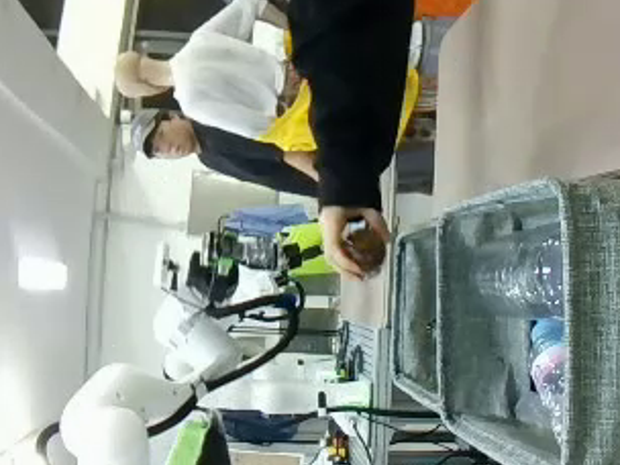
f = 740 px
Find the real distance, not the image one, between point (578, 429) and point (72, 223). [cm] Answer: About 501.0 centimetres.
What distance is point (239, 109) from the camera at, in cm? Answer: Roughly 268.0 centimetres from the viewpoint.
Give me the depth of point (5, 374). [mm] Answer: The camera is 3750 millimetres from point (5, 374).
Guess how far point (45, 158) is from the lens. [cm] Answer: Around 444.5 centimetres.
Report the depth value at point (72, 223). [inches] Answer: Looks like 200.4 inches.
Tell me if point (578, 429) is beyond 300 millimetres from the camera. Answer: Yes
